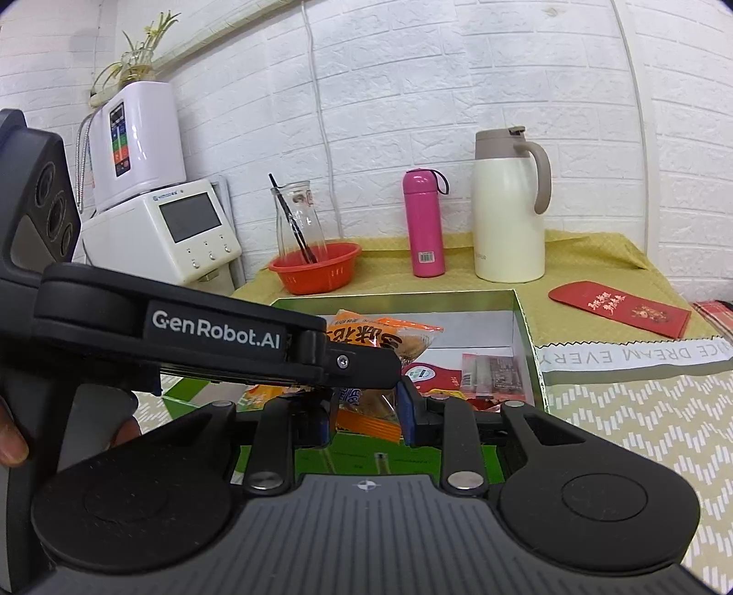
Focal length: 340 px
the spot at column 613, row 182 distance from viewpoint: 51 centimeters
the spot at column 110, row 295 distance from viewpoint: 6 centimeters
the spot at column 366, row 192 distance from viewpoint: 69 centimeters
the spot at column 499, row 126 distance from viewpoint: 55 centimeters
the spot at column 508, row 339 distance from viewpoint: 34 centimeters
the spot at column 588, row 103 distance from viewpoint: 47 centimeters
